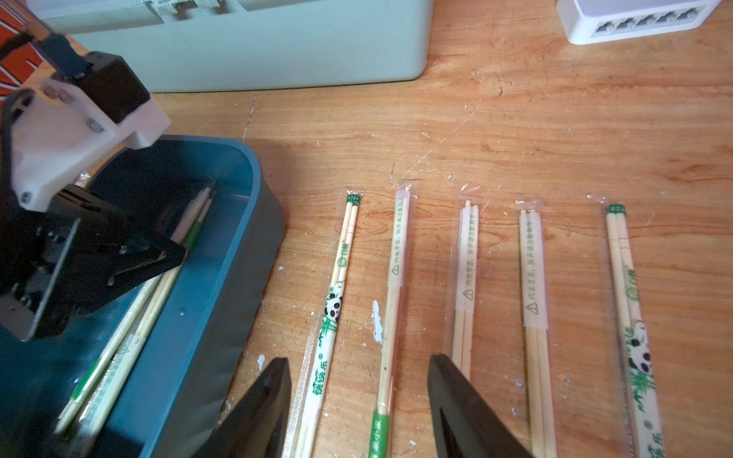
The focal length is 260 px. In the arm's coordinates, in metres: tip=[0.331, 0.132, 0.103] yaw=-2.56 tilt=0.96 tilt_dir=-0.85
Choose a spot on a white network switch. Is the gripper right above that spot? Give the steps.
White network switch: at (596, 21)
Spot straight below the gripper: (386, 368)
Gap right in the image ≈ 0.205 m
Gap up in the image ≈ 0.260 m
Image right, in the arm's axes = (cos(yaw), sin(yaw)) = (cos(-2.56), sin(-2.56)) = (-0.836, -0.549)
Image up, in the arm's axes = (-sin(yaw), cos(yaw)) = (0.549, -0.836)
Move = gap right × image right + gap up × image up = 0.205 × (-0.836, -0.549) + 0.260 × (0.549, -0.836) = (-0.029, -0.330) m
New position = tip + move = (0.331, 0.132) + (-0.029, -0.330) = (0.302, -0.198) m
Length of the move = √((-0.029)² + (-0.330)²) = 0.331 m
Lined up (within 0.02 m)? 0.331 ≥ 0.02, so no
